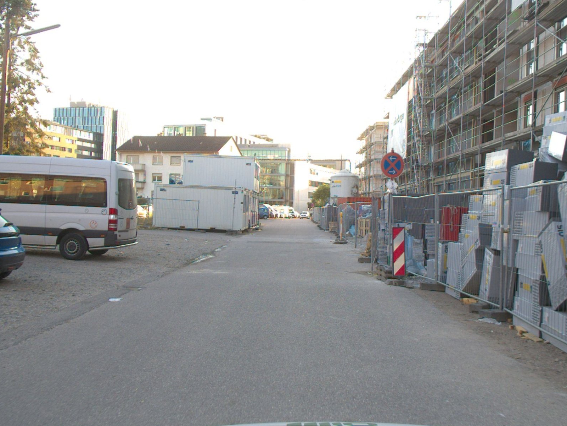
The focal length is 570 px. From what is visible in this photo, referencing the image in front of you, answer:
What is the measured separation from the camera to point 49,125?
51.0 metres

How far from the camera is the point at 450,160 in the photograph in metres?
35.0

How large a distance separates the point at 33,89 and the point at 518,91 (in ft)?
129

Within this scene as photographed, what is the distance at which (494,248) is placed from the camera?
30.3 ft

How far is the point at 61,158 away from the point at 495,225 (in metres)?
11.6

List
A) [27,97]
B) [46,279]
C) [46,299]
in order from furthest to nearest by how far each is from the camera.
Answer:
[27,97], [46,279], [46,299]

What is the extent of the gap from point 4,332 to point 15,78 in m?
46.7

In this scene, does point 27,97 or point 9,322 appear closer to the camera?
point 9,322

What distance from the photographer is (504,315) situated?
8589 mm

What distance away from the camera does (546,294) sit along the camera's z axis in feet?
24.1

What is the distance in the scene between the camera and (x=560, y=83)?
71.3ft

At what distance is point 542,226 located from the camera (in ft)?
25.5

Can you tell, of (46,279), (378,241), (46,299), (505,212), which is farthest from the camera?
(378,241)

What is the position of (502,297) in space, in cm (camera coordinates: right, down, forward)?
(342, 126, 883)

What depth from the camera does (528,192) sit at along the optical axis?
29.3ft

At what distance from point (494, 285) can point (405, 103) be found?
39.3 metres

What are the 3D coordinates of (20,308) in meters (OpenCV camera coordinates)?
(-3.93, 1.36, 8.71)

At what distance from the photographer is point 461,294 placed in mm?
10860

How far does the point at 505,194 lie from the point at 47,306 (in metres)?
7.30

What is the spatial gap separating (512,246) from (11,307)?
764 cm

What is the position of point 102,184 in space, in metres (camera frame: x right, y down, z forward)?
(-4.83, -0.74, 15.48)

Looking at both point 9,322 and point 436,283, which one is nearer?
point 9,322

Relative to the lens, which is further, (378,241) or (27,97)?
(27,97)
